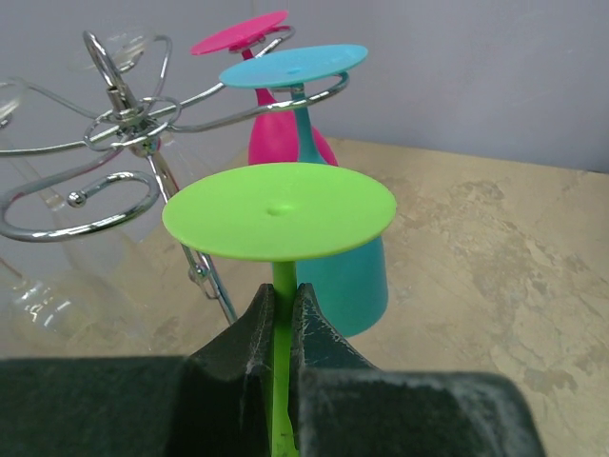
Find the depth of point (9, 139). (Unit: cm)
46.0 cm
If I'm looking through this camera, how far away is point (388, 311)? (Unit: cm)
46.7 cm
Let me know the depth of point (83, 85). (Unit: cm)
52.2 cm
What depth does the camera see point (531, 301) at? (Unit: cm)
44.7 cm
